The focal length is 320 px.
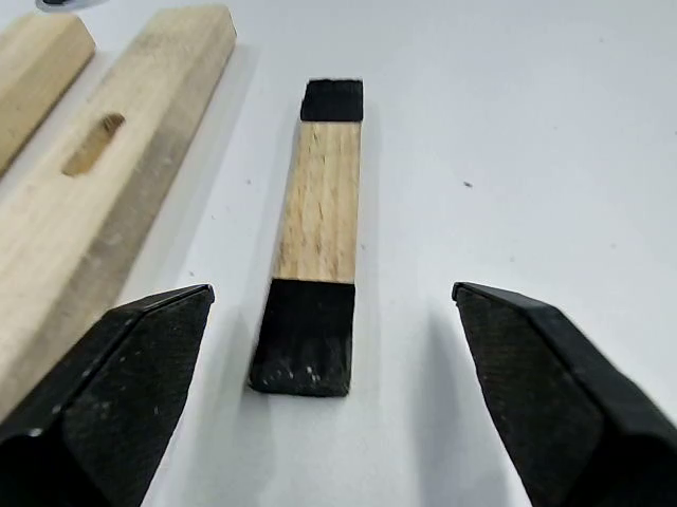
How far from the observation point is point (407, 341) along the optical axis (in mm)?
104

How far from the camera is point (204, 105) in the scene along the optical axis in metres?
0.161

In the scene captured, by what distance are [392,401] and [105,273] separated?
0.334 feet

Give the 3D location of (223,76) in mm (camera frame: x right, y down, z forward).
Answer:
(-62, -108, 178)

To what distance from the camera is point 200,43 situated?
157 millimetres

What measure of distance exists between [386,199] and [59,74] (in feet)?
0.604

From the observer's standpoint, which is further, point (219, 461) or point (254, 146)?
point (254, 146)

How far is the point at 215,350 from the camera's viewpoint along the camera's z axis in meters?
0.103

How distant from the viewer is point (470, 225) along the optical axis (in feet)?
0.416

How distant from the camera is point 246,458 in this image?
8.9cm

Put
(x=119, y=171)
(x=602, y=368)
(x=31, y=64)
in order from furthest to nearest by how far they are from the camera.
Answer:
(x=31, y=64)
(x=119, y=171)
(x=602, y=368)

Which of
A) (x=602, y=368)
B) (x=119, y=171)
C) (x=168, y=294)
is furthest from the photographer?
(x=119, y=171)

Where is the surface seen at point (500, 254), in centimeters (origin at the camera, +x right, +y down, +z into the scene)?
(6.2, -0.7, 12.0)

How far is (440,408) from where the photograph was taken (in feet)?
0.310

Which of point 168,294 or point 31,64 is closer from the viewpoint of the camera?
point 168,294

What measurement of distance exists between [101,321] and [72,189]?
0.072 metres

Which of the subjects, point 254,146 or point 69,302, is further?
point 254,146

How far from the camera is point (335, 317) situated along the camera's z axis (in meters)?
0.103

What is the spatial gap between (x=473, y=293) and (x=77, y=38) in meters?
0.240

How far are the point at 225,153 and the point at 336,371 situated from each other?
0.369ft

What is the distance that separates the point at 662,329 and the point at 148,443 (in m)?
0.153

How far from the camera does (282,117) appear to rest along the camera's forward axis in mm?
161

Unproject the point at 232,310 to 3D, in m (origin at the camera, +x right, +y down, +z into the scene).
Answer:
(-0.035, 0.013, 0.109)
